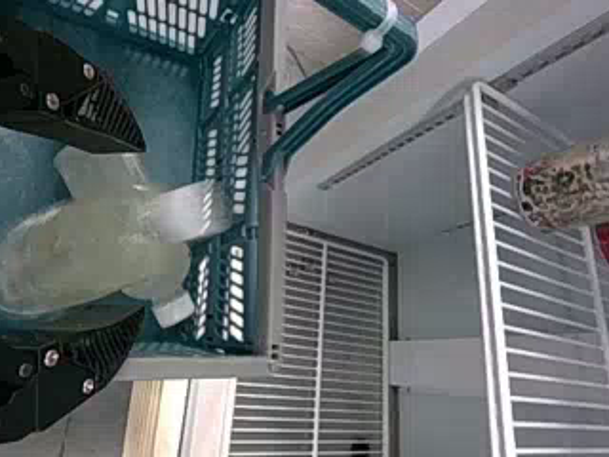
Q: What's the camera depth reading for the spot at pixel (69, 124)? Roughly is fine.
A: 130 mm
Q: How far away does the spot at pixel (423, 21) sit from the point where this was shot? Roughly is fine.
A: 379 mm
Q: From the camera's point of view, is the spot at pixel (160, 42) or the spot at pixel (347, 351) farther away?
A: The spot at pixel (347, 351)
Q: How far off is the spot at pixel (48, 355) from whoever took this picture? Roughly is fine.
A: 115 mm
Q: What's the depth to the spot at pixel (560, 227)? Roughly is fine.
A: 363 mm
